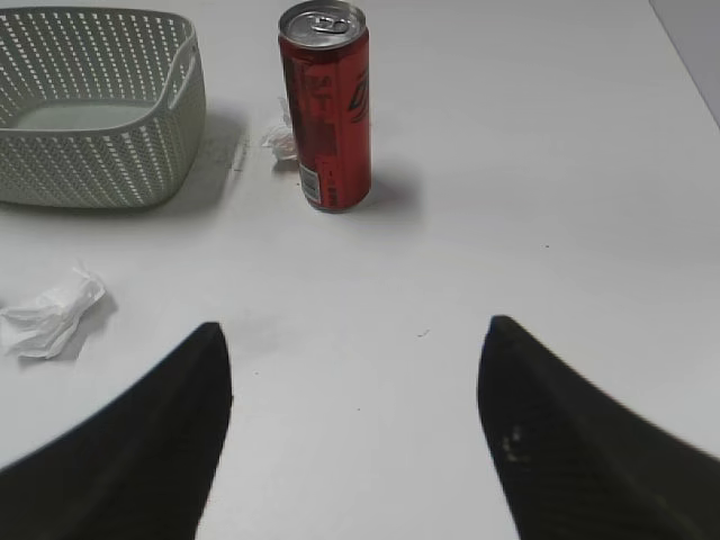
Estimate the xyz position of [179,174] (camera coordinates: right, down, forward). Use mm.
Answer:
(-143, -58, 433)

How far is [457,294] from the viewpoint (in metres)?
0.379

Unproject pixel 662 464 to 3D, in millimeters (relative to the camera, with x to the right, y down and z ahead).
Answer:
(37, 27, 69)

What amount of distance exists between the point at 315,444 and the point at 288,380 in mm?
44

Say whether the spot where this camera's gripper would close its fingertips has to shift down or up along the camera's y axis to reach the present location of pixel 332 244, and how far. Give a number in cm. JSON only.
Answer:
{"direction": "up", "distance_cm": 2.9}

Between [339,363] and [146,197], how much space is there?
0.201m

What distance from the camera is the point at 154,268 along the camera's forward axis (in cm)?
40.4

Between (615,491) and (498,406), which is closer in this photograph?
(615,491)

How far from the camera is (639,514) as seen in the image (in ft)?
0.198

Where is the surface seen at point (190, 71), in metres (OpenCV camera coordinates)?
(-0.123, -0.128, 0.399)

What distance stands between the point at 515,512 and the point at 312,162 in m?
0.314

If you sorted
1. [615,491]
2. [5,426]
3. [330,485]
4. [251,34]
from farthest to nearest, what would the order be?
[251,34] > [5,426] > [330,485] > [615,491]

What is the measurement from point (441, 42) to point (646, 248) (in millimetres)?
297

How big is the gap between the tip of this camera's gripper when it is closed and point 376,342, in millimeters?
241

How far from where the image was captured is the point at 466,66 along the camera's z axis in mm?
539

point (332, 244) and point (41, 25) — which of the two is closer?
point (332, 244)

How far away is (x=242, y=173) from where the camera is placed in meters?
0.461

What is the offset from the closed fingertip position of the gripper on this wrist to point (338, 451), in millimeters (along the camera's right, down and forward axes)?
(-13, 90, 195)

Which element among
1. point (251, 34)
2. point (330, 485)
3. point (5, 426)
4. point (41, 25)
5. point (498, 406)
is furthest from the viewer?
point (251, 34)

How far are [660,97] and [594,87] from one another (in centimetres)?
5.6

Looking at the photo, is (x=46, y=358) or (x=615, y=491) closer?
(x=615, y=491)

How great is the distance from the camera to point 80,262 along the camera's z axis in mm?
409

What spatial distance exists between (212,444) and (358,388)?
239 millimetres

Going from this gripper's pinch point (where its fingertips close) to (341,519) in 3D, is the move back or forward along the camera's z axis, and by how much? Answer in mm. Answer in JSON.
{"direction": "forward", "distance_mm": 173}

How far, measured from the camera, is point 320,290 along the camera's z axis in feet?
1.266

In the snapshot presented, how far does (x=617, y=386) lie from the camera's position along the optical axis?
0.333 m

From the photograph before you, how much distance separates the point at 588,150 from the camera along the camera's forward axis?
0.459 meters
